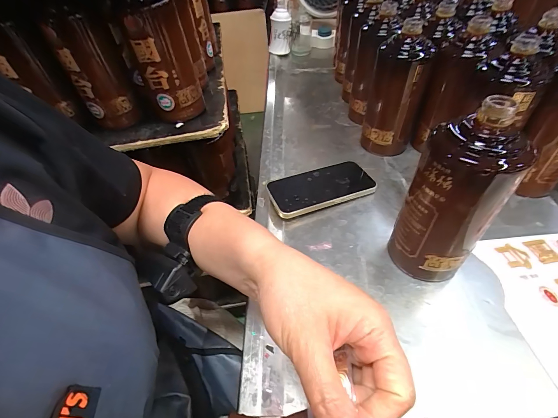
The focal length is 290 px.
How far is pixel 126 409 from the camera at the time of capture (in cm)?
17.8

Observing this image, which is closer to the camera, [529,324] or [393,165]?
[529,324]

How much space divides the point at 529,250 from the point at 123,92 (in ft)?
1.975

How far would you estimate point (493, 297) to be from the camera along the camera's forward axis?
1.031 feet

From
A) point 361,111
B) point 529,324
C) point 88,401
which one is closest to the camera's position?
point 88,401

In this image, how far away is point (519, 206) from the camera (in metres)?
0.408

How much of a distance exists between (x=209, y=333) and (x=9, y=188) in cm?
27.5

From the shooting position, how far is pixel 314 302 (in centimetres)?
17.8

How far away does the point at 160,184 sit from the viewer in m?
0.325

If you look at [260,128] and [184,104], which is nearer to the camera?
[184,104]

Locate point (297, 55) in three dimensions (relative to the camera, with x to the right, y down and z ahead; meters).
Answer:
(0.053, -0.438, 0.832)

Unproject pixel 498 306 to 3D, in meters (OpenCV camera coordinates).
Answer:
(0.231, 0.103, 0.308)

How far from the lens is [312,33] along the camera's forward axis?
84.0 cm

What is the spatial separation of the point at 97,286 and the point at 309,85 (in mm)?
660

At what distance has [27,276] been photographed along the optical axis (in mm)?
162

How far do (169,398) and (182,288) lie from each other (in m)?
0.095

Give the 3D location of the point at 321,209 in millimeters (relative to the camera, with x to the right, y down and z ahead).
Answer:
(60, 1, 419)

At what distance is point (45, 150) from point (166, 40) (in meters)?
0.296

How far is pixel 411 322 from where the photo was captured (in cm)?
30.3

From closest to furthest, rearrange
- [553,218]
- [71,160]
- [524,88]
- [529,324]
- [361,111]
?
[71,160] → [529,324] → [524,88] → [553,218] → [361,111]

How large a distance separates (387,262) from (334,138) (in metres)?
0.278

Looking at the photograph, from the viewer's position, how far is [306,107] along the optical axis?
0.640 meters
